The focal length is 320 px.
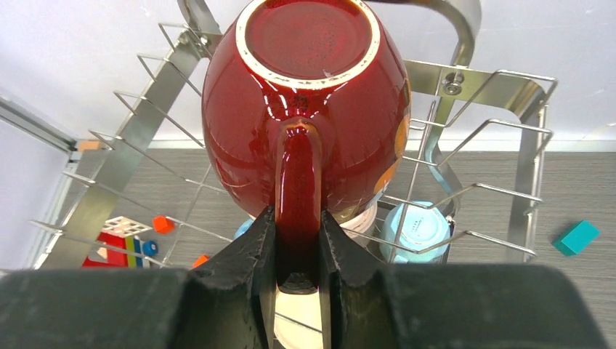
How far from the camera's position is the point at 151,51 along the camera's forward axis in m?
0.441

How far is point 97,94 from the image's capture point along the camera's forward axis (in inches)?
21.63

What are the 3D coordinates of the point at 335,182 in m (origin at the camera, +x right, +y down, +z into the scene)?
(0.013, 0.002, 0.134)

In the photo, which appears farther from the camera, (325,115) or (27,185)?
(27,185)

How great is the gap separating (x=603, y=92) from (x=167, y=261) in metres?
0.724

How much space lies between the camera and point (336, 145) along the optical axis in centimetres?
12.6

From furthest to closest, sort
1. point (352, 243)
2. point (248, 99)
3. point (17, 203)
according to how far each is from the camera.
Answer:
point (17, 203)
point (248, 99)
point (352, 243)

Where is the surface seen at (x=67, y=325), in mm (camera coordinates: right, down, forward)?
(-23, 14, 30)

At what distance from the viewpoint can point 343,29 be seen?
0.408 ft

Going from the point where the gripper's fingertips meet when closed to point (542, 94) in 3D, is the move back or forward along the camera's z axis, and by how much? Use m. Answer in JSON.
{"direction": "forward", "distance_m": 0.020}

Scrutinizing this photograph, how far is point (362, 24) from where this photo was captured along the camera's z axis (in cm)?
12.5

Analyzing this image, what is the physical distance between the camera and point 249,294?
6.2cm

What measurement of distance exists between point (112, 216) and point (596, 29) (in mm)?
791

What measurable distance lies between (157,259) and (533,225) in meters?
0.578

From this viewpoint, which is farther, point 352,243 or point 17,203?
point 17,203

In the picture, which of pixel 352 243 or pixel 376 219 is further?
pixel 376 219

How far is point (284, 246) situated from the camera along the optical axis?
0.115 m

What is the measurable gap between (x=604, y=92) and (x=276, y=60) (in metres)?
0.531

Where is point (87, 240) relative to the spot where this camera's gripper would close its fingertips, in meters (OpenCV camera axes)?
(-0.142, 0.023, 0.059)

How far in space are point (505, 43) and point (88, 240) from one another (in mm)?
468

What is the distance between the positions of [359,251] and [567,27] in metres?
0.418

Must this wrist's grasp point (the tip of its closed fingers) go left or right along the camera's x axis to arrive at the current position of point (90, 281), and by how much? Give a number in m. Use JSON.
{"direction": "left", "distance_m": 0.020}

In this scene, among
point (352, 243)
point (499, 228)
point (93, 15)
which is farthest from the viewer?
point (499, 228)

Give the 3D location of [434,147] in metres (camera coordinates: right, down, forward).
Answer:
(0.121, -0.028, 0.291)

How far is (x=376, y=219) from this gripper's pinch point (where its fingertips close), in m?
0.295

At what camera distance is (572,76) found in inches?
16.06

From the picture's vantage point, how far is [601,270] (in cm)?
44.8
